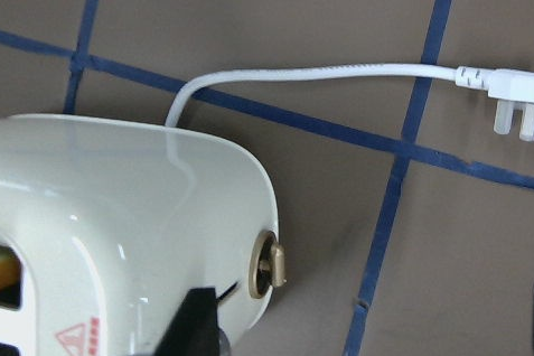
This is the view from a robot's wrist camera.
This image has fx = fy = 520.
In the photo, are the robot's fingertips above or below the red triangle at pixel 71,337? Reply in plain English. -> In the photo, the robot's fingertips are above the red triangle at pixel 71,337.
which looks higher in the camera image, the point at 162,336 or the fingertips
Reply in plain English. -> In the camera image, the fingertips appear higher than the point at 162,336.
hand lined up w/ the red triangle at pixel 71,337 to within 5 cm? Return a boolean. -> false
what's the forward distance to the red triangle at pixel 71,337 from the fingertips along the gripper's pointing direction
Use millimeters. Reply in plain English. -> Looking down the gripper's axis, the fingertips are behind the red triangle at pixel 71,337 by 36 mm.
